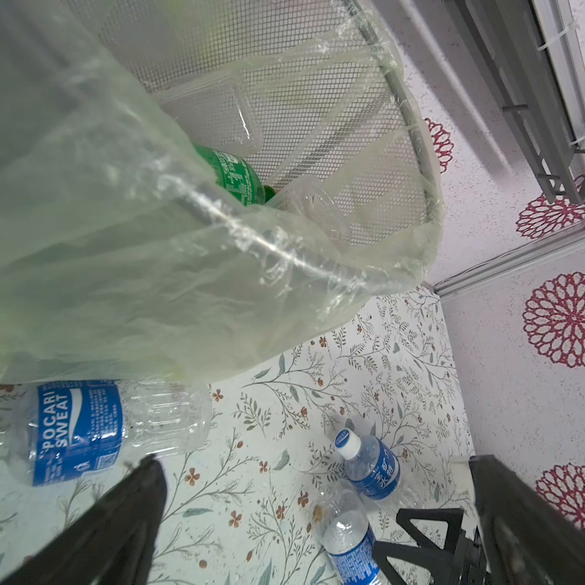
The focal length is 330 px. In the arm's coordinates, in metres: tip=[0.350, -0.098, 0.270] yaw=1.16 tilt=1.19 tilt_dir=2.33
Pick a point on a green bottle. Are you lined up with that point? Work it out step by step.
Green bottle: pixel (233, 174)
Going straight down, the gripper lands at: (94, 495)
Offset right in the picture ≈ -0.014 m, after correcting for the viewing angle (in raw pixels, the point is right of the landing spot)
Offset up in the picture ≈ 0.184 m
Picture right, in the arm's axes = (cos(yaw), sin(yaw)) = (cos(1.16), sin(1.16)) = (0.399, 0.917)
Picture up, in the arm's axes = (-sin(yaw), cos(yaw)) = (-0.917, 0.399)
Move = offset right × picture right + offset up × picture up = -0.014 × (0.399, 0.917) + 0.184 × (-0.917, 0.399) = (-0.174, 0.061) m
New position = tip + move = (0.350, -0.098) + (-0.174, 0.061) = (0.176, -0.037) m
Length of the move = √((-0.174)² + 0.061²) = 0.184 m
Lined up (within 0.02 m)? 0.184 ≥ 0.02, so no
